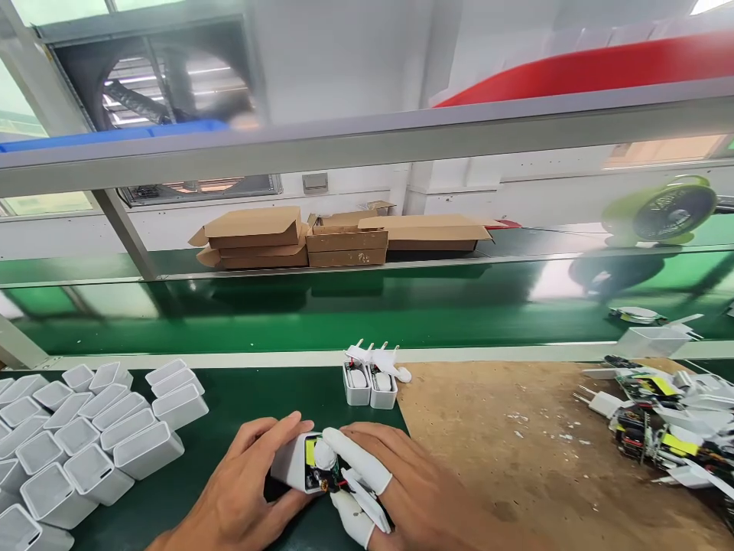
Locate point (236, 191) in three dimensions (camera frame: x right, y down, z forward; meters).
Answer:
(-1.100, -0.969, 1.960)

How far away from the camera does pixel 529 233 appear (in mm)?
1272

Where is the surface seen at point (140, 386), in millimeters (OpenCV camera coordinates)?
(-386, 260, 358)

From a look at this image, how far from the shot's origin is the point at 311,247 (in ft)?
2.60

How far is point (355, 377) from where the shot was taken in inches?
14.58

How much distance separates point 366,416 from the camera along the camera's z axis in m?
0.39

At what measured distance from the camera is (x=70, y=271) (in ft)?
4.61

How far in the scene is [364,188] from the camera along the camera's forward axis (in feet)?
6.61

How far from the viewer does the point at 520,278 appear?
257.9 centimetres

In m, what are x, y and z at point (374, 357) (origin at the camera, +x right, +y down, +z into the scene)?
(0.008, 0.154, 0.381)

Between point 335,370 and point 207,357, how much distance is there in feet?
0.69

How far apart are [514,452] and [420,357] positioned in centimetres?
16.7

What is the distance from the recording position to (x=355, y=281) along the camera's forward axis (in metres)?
0.94

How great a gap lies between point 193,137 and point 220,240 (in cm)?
52.8

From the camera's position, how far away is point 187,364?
347 mm
